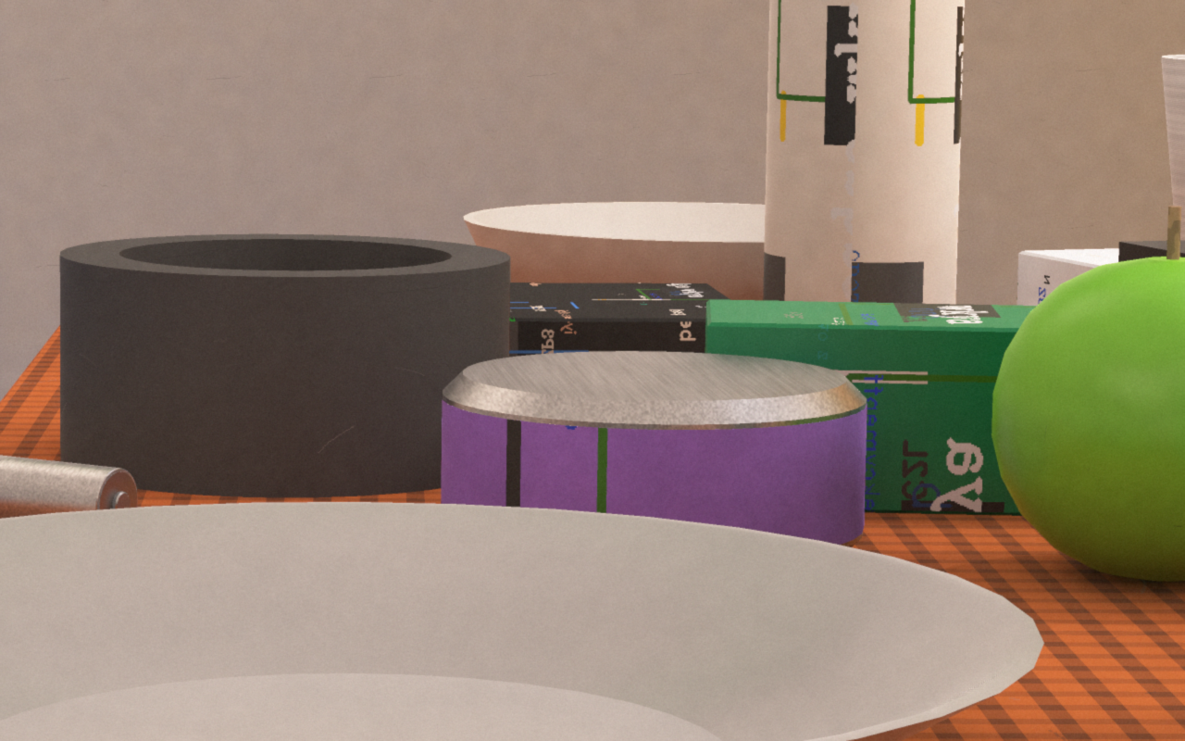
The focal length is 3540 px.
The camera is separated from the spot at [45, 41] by 3421mm.
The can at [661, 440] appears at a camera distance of 668mm.
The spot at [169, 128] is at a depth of 3497mm.
